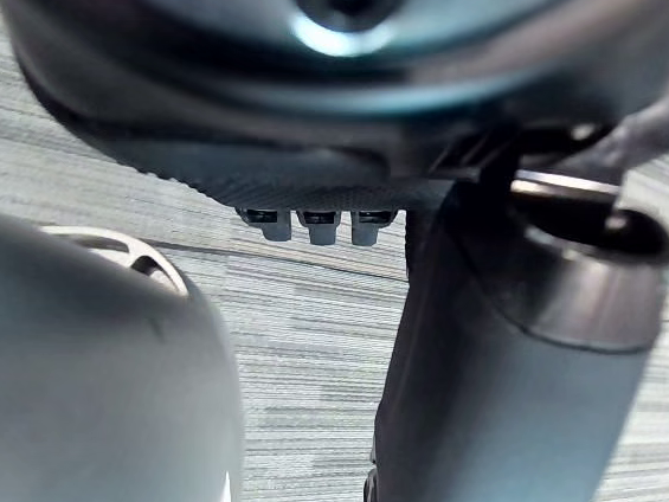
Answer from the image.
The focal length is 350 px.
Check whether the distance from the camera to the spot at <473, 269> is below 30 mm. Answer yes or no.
no
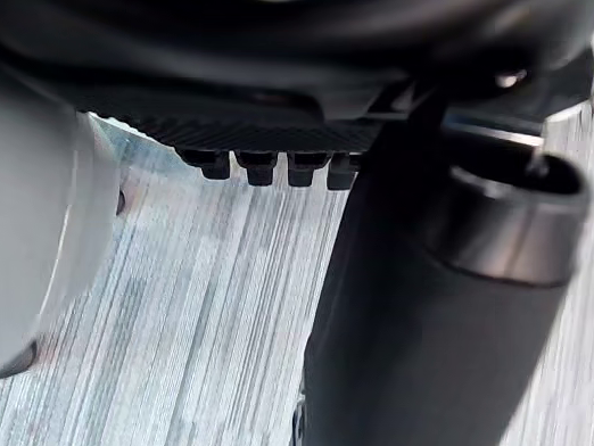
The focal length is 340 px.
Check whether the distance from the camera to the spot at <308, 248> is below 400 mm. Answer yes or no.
no
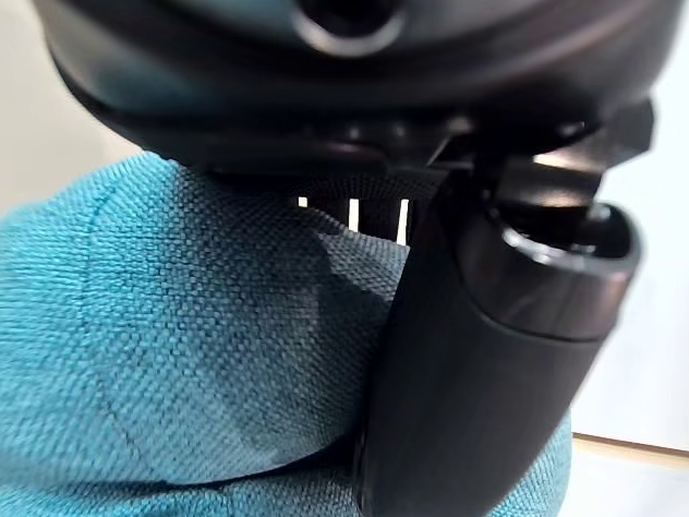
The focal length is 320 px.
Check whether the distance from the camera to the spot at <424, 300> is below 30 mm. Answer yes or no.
no
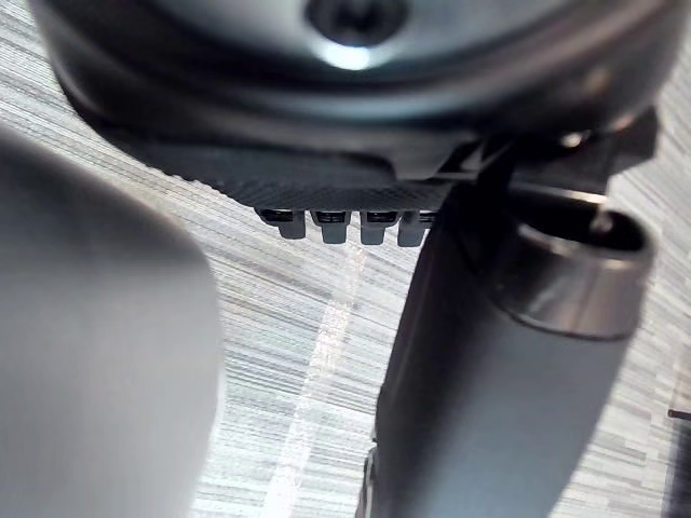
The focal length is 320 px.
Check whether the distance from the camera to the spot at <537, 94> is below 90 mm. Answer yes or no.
yes
